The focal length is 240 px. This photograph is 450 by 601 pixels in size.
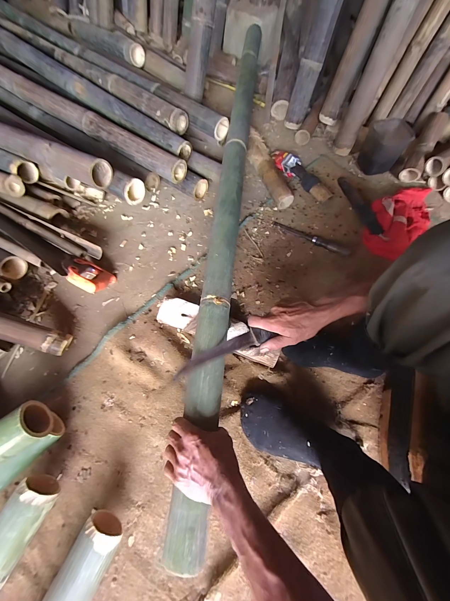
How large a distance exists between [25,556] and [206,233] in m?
0.790

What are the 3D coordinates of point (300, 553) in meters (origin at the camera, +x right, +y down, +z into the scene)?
(0.134, 0.450, 0.427)

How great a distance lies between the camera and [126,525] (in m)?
0.448

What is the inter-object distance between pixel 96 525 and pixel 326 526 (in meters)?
0.404

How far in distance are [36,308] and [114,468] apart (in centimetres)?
44.5

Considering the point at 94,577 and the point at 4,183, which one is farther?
the point at 4,183

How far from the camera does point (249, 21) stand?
1.006 meters

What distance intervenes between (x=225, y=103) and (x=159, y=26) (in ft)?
2.012

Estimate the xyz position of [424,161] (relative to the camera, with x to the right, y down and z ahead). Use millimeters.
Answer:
(615, -427, 739)

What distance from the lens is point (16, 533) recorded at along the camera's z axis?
0.386 metres

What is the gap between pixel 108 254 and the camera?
27.53 inches

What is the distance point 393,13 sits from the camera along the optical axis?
620mm

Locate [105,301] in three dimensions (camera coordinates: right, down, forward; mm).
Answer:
(-321, 2, 644)

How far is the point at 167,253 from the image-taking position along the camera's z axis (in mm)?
700

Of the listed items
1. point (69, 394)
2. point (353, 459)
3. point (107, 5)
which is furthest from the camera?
point (107, 5)

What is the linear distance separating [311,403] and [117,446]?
0.425 metres

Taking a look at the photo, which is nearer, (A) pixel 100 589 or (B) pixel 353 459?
(B) pixel 353 459

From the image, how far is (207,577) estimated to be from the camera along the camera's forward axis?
1.360 feet

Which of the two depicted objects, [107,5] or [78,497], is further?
[107,5]

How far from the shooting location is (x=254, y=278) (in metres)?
0.668

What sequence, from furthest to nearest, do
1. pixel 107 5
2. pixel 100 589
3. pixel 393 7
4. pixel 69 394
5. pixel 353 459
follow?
pixel 107 5 → pixel 393 7 → pixel 69 394 → pixel 100 589 → pixel 353 459

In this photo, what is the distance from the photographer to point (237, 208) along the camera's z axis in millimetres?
621

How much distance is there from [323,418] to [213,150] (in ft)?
3.004
